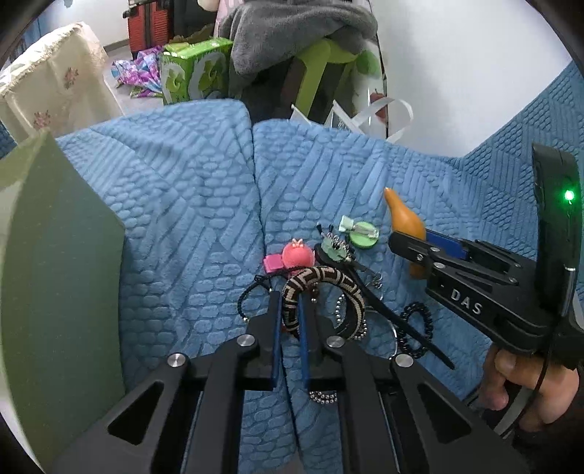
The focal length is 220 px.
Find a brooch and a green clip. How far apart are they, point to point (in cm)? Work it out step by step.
Brooch: pixel (334, 248), depth ≈ 16.1 cm
Green clip: pixel (361, 233), depth ≈ 17.9 cm
Difference in the image plane ≈ 2.9 cm
Depth difference = 17.9 − 16.1 = 1.8 cm
Straight-line distance = √(difference in the image plane² + depth difference²) = √(2.9² + 1.8²) = 3.4 cm
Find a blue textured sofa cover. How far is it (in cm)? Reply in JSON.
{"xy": [190, 226], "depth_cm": 15.4}
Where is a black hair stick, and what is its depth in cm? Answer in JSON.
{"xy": [400, 323], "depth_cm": 15.2}
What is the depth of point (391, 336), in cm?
16.2
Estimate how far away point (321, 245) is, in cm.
16.2
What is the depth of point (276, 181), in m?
0.183
